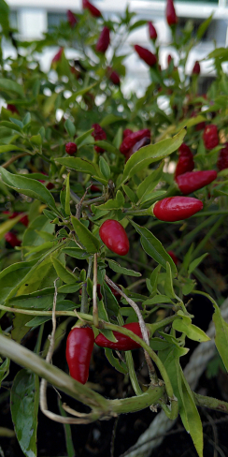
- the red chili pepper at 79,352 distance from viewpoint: 192 mm
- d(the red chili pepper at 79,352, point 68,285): 32 mm
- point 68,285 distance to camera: 202 mm
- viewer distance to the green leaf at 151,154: 213 mm
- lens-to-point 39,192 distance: 214 mm
